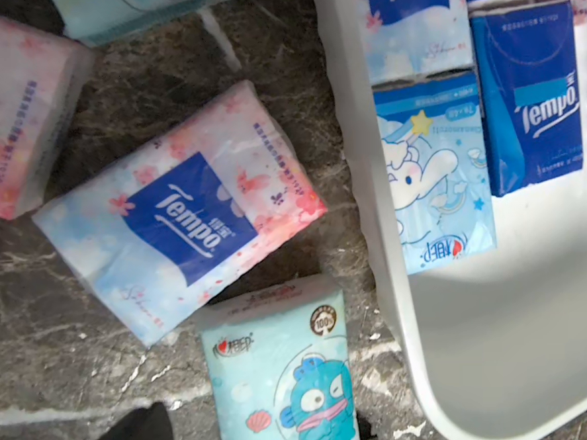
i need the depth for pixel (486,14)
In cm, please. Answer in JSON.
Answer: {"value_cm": 16.0}
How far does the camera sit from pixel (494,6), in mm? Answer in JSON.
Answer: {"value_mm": 163}
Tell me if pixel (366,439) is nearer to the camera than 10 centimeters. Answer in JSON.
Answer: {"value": false}
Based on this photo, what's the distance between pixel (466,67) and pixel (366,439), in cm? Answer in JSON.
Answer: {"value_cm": 17.1}
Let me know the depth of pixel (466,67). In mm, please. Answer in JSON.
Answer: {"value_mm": 166}
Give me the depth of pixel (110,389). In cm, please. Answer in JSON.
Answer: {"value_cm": 19.7}
